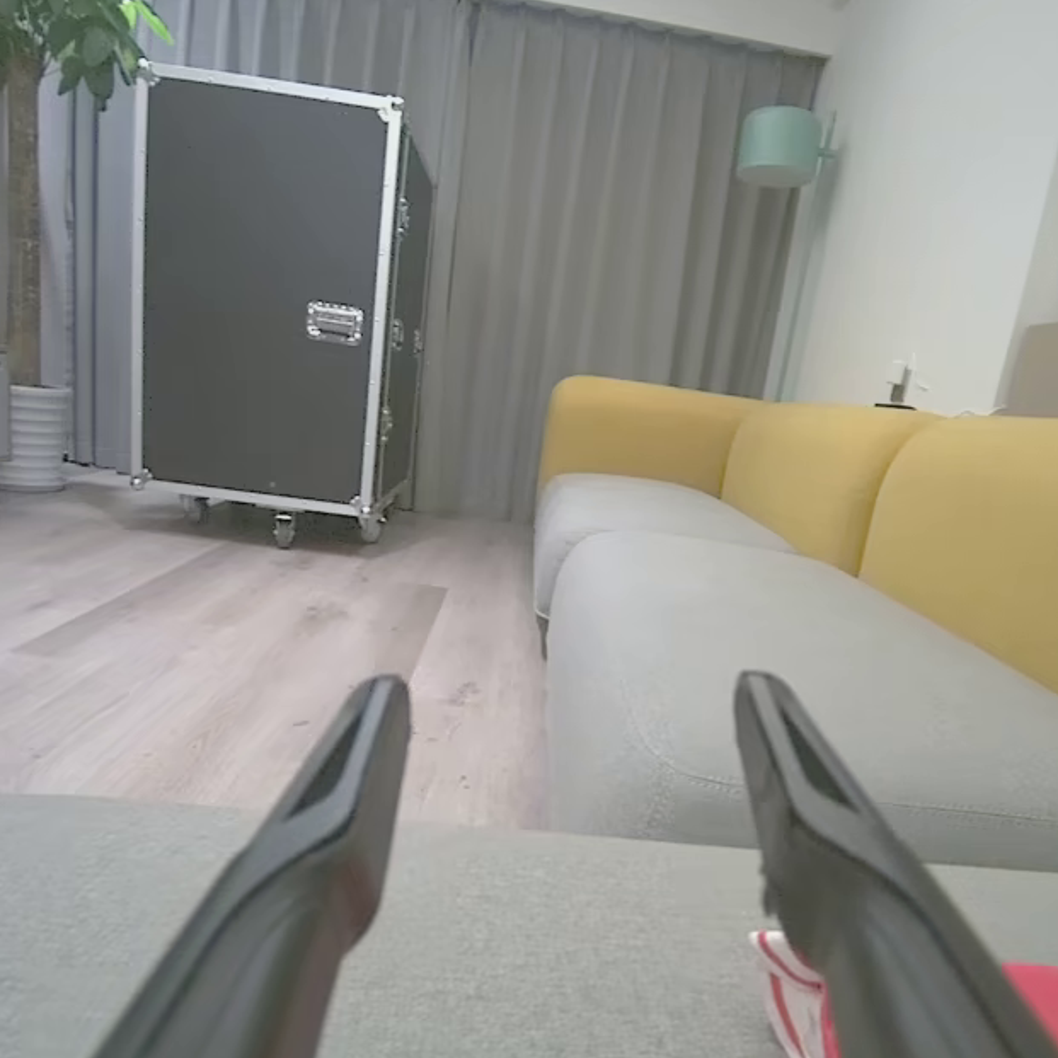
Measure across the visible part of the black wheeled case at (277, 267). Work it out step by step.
True span: about 116.7 cm
Edges: (265, 507), (288, 82)
Apparent span = sqrt((288 - 265)^2 + (507 - 82)^2) = 426 px
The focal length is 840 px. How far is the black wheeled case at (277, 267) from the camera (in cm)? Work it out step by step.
Depth = focal length * true span / apparent span = 840 * 116.7 / 426 = 230.1 cm
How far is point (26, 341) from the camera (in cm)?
277.3
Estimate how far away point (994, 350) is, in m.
1.82
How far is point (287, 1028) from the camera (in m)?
0.07
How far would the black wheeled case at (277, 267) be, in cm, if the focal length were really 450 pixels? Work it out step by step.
Depth = focal length * true span / apparent span = 450 * 116.7 / 426 = 123.3 cm
